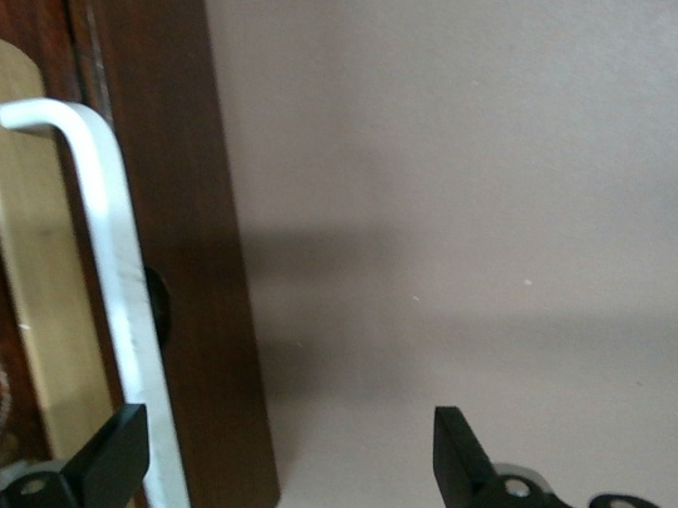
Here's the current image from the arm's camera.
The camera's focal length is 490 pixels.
Which one's nearer, the spot at pixel <620, 428> or the handle seen at <118, 296>?
[A] the handle seen at <118, 296> [B] the spot at pixel <620, 428>
A
Give me the range from the camera to the spot at pixel <255, 409>.
[A] 30.6 centimeters [B] 53.1 centimeters
A
From this vantage point, how far off is the spot at pixel <387, 348>?
[A] 15.3 centimeters [B] 29.7 centimeters [C] 4.1 centimeters [D] 7.9 centimeters
B
Which has the larger depth value, the spot at pixel <399, 201> or the spot at pixel <24, 424>?
[A] the spot at pixel <399, 201> [B] the spot at pixel <24, 424>
A
Give the depth of the spot at pixel <293, 355> relative to the camera.
[A] 31.3 centimeters [B] 11.3 centimeters [C] 22.3 centimeters [D] 15.9 centimeters
A
How far is the spot at pixel <211, 161> from me, looking through this camera?
[A] 27.4 centimeters [B] 17.8 centimeters
A
